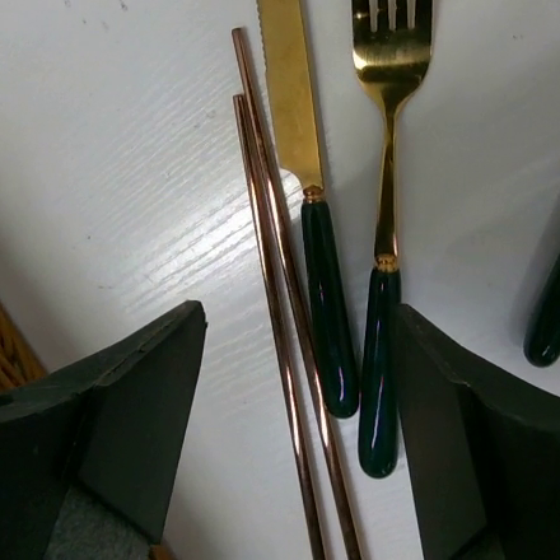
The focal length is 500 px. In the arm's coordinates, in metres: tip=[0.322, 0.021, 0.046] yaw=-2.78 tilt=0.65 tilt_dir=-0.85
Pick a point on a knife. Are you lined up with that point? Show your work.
Knife: at (284, 51)
Going straight down, the gripper lands at: (317, 285)
Error right in the image ≈ -0.012 m
Error up in the image ≈ 0.077 m
Image right, in the arm's axes = (cos(yaw), sin(yaw)) = (cos(-2.78), sin(-2.78)) = (-0.935, -0.354)
Image up, in the arm's axes = (-sin(yaw), cos(yaw)) = (0.354, -0.935)
Move = error right · image right + error up · image up = -0.012 · (-0.935, -0.354) + 0.077 · (0.354, -0.935) = (0.038, -0.068) m
Target = tip + move = (0.322, 0.021) + (0.038, -0.068) = (0.360, -0.047) m
Distance to move = √(0.038² + (-0.068)²) = 0.078 m
Lined up (within 0.02 m)? 0.078 ≥ 0.02, so no
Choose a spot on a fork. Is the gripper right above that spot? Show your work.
Fork: at (392, 54)
Going straight down, the gripper lands at: (317, 285)
Error right in the image ≈ 0.022 m
Error up in the image ≈ 0.075 m
Image right, in the arm's axes = (cos(yaw), sin(yaw)) = (cos(-2.78), sin(-2.78)) = (-0.935, -0.354)
Image up, in the arm's axes = (-sin(yaw), cos(yaw)) = (0.354, -0.935)
Move = error right · image right + error up · image up = 0.022 · (-0.935, -0.354) + 0.075 · (0.354, -0.935) = (0.006, -0.078) m
Target = tip + move = (0.322, 0.021) + (0.006, -0.078) = (0.328, -0.057) m
Distance to move = √(0.006² + (-0.078)²) = 0.078 m
Lined up (within 0.02 m)? 0.078 ≥ 0.02, so no
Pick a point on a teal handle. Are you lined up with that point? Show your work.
Teal handle: at (377, 407)
Going straight down, the gripper lands at: (317, 285)
Error right in the image ≈ 0.023 m
Error up in the image ≈ -0.045 m
Image right, in the arm's axes = (cos(yaw), sin(yaw)) = (cos(-2.78), sin(-2.78)) = (-0.935, -0.354)
Image up, in the arm's axes = (-sin(yaw), cos(yaw)) = (0.354, -0.935)
Move = error right · image right + error up · image up = 0.023 · (-0.935, -0.354) + (-0.045) · (0.354, -0.935) = (-0.037, 0.034) m
Target = tip + move = (0.322, 0.021) + (-0.037, 0.034) = (0.285, 0.055) m
Distance to move = √((-0.037)² + 0.034²) = 0.050 m
Lined up (within 0.02 m)? 0.050 ≥ 0.02, so no
